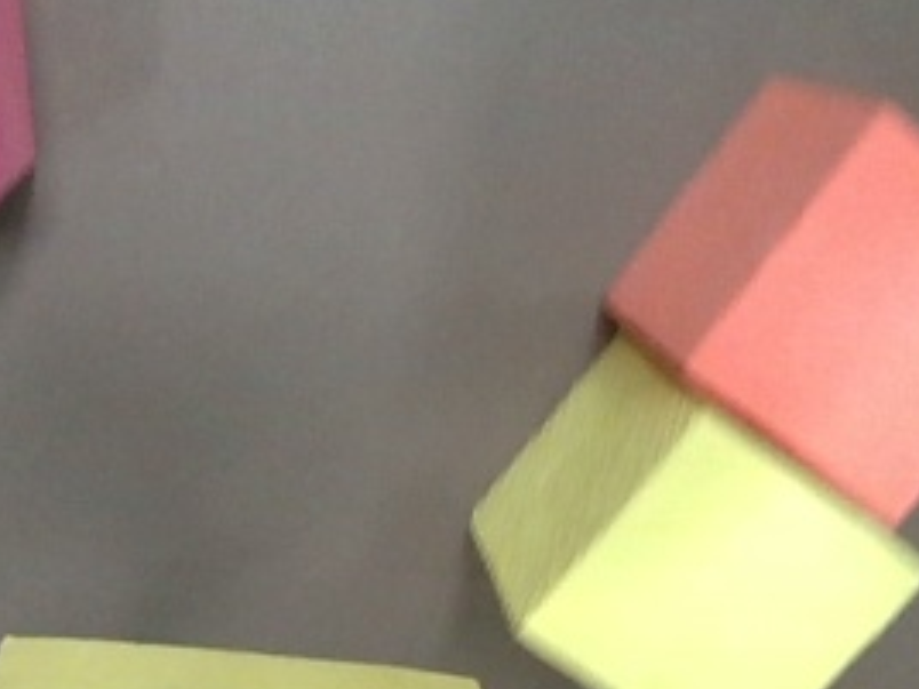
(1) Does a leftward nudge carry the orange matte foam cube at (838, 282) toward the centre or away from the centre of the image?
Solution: toward the centre
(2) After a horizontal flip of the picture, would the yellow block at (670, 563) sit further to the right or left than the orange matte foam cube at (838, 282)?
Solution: right
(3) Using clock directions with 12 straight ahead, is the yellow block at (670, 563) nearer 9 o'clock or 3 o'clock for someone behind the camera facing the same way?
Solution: 3 o'clock
